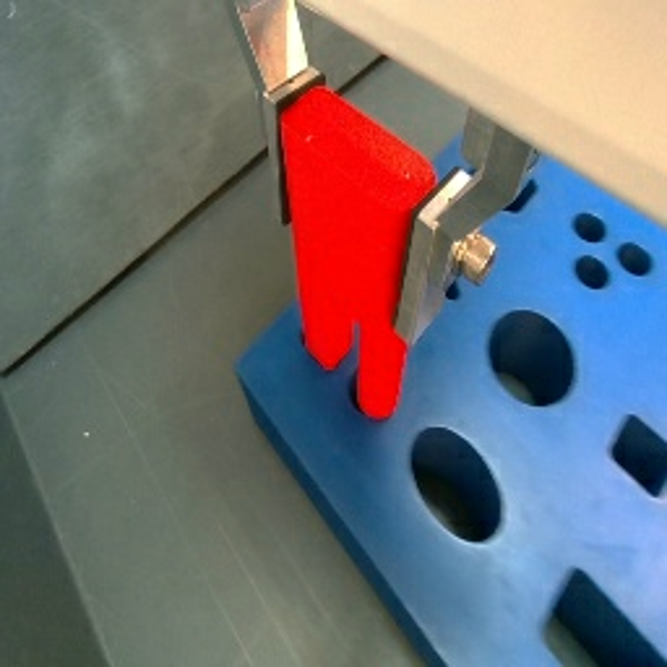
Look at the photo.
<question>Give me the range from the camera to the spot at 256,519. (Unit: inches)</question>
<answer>9.1 inches.</answer>
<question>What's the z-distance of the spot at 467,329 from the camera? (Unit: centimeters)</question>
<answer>21.6 centimeters.</answer>
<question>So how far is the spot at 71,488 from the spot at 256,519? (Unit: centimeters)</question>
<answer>11.6 centimeters.</answer>
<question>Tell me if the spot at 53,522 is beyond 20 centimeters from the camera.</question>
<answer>Yes.</answer>
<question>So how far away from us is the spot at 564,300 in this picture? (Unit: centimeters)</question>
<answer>21.9 centimeters.</answer>
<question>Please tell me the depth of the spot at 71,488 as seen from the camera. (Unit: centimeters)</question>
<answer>24.5 centimeters.</answer>
